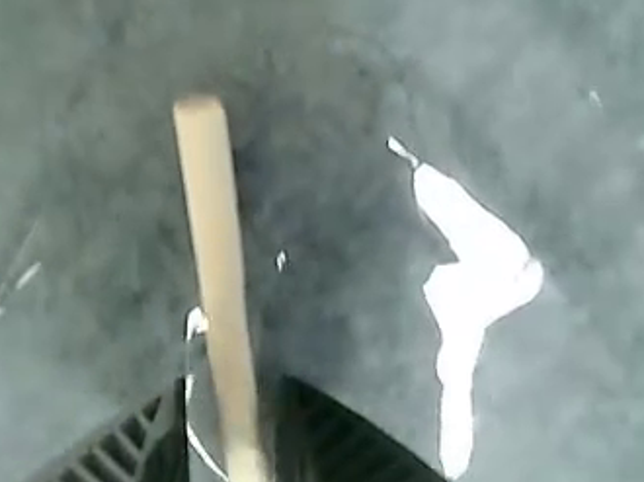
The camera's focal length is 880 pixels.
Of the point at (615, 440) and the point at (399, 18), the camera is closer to the point at (399, 18).
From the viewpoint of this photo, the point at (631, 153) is 11.5 centimeters away.
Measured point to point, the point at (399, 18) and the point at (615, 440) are 7.1 centimeters apart.
